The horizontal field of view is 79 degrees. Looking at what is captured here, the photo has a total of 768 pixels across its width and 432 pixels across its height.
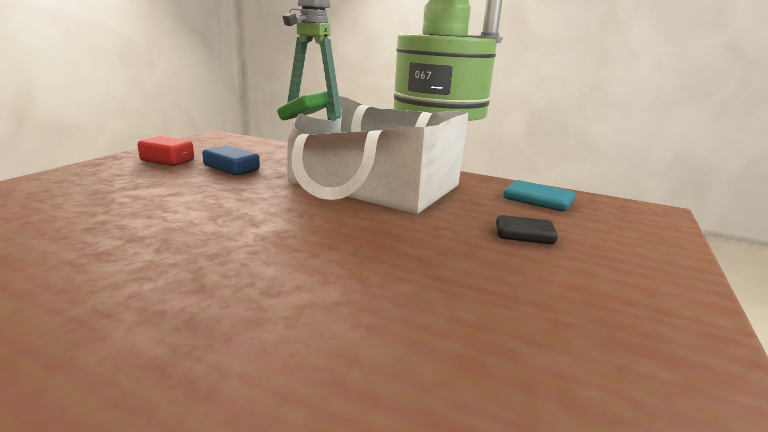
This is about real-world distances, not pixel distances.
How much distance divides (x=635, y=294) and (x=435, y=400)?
1.463ft

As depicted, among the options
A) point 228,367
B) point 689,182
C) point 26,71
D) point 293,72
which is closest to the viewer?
point 228,367

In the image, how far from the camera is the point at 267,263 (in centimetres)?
81.1

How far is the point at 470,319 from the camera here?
2.249ft

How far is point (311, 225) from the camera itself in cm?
97.3

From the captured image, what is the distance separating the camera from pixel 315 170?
117.9 cm

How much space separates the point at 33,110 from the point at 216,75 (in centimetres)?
143.5

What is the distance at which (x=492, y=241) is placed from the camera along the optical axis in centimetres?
94.6

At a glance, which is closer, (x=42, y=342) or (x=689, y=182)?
(x=42, y=342)

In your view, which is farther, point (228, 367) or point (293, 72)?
point (293, 72)

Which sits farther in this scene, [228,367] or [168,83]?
[168,83]

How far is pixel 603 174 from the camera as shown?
3.112m

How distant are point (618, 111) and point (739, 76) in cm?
63.3

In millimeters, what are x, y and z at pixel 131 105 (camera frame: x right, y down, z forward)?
(-1690, -740, 3098)

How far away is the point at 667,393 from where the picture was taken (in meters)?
0.563

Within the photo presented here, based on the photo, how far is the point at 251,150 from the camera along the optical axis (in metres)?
1.503

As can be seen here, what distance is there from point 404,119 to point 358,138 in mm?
258

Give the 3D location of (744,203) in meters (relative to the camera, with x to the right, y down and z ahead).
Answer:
(2.214, -0.077, 2.843)

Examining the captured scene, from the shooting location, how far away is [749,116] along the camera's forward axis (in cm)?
269.2

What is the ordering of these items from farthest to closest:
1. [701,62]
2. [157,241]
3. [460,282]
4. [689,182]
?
[689,182] > [701,62] > [157,241] > [460,282]

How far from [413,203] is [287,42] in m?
3.130

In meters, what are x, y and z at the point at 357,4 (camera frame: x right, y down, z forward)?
(-0.195, -1.556, 3.405)

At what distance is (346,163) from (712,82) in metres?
2.640
